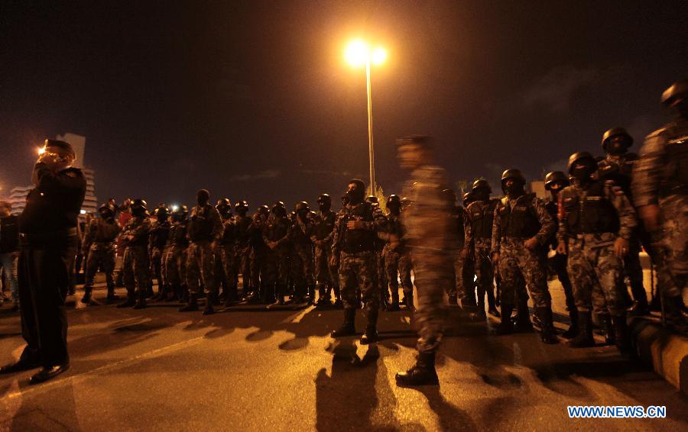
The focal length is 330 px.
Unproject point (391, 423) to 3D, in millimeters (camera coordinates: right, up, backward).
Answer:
(347, -1506, -2361)

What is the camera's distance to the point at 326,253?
7516 mm

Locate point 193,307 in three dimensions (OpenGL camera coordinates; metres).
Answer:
(-3.13, -1.91, -6.75)

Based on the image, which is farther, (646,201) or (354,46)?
(354,46)

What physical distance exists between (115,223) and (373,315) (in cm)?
708

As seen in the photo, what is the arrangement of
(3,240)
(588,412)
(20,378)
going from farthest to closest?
1. (3,240)
2. (20,378)
3. (588,412)

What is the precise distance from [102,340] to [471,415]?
16.2 feet

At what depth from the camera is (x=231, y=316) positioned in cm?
618

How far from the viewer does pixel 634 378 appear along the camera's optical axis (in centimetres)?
298

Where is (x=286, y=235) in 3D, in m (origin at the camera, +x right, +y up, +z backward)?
(-1.36, -0.46, -7.66)

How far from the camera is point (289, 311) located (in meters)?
6.71

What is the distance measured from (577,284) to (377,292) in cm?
247

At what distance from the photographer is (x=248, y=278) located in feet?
29.2

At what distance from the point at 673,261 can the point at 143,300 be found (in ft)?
27.7

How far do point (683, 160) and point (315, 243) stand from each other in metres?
6.13

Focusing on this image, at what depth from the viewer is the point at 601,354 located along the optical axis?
12.0 ft

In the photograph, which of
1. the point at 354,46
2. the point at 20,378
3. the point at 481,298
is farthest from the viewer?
the point at 354,46

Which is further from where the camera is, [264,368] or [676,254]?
[264,368]

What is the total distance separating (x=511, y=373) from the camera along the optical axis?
3203 millimetres

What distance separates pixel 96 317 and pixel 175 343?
290 centimetres

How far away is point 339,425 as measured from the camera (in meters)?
2.34

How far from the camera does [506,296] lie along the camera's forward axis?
4629 mm

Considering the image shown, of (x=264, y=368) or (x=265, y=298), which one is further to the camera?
(x=265, y=298)
